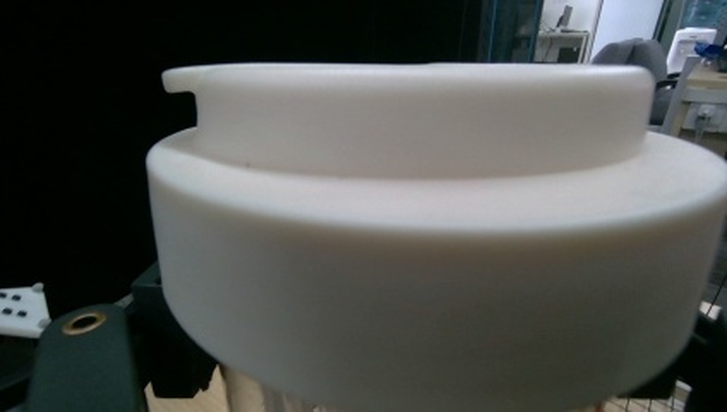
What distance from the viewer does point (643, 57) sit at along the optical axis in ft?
9.132

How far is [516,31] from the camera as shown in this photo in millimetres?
1671

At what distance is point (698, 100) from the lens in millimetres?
1139

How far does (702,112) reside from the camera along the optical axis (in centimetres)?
114.4

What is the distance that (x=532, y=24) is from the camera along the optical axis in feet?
5.524

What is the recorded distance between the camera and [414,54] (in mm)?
1333
